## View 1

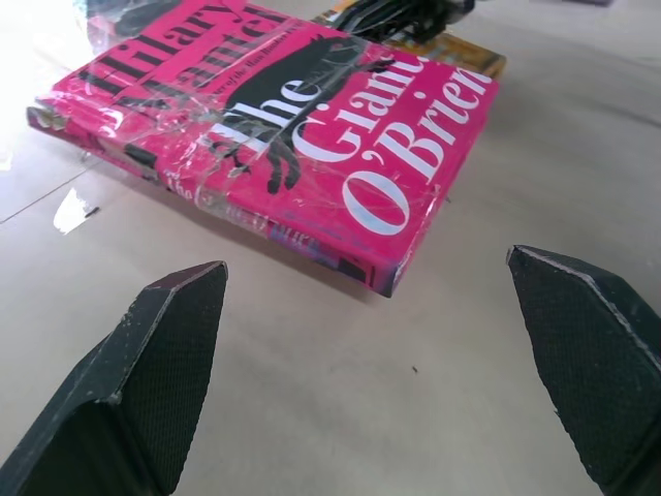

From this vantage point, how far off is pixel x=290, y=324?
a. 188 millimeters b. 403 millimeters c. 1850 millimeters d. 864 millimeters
a. 188 millimeters
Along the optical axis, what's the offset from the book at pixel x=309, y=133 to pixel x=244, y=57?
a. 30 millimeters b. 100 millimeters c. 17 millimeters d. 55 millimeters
a. 30 millimeters
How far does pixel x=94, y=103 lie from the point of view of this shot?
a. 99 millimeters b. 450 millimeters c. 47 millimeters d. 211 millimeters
d. 211 millimeters
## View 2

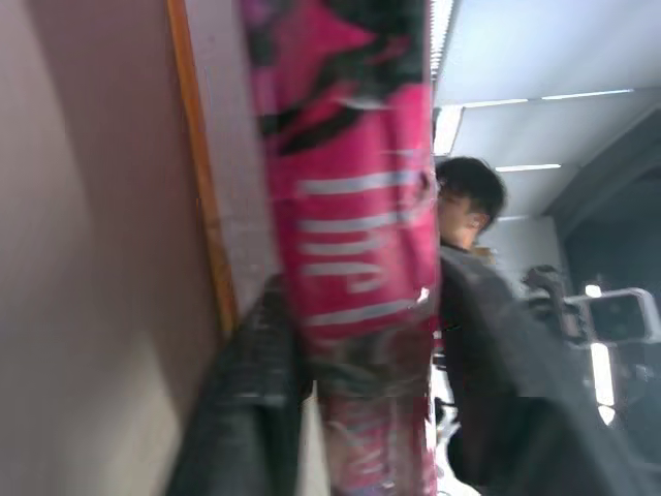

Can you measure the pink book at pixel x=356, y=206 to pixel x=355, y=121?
13 millimeters
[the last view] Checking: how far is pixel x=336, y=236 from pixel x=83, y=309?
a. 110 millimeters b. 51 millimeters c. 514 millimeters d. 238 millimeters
b. 51 millimeters
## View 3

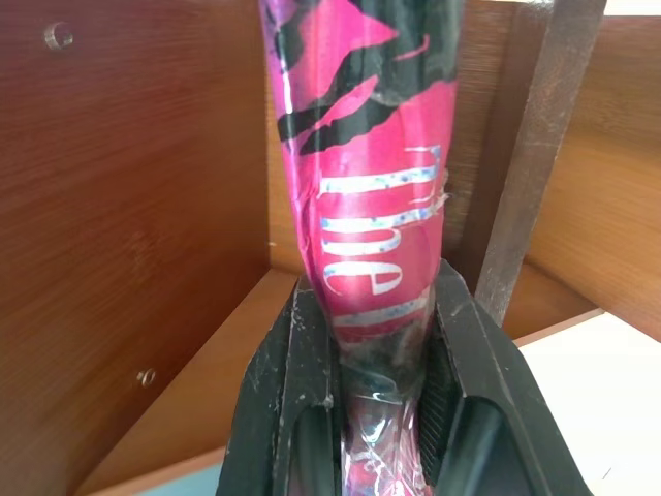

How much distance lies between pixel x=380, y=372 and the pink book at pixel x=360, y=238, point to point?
23 millimeters
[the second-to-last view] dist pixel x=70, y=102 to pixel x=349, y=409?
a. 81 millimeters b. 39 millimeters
a. 81 millimeters
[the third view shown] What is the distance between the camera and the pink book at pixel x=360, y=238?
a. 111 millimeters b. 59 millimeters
b. 59 millimeters
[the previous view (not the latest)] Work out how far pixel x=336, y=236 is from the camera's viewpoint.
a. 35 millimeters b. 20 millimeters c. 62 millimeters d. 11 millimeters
c. 62 millimeters
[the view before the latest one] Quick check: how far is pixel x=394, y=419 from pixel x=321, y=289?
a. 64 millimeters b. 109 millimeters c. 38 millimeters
c. 38 millimeters
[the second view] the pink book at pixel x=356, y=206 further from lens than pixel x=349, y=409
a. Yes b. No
b. No
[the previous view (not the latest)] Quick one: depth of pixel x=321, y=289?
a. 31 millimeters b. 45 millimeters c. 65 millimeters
c. 65 millimeters
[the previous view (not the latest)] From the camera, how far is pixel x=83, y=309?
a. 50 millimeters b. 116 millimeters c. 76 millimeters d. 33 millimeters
c. 76 millimeters
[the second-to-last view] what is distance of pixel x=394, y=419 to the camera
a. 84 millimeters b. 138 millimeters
a. 84 millimeters
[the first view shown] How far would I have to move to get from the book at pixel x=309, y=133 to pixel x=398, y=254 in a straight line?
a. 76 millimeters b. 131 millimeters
a. 76 millimeters
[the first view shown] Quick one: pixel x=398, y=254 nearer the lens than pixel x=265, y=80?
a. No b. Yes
b. Yes
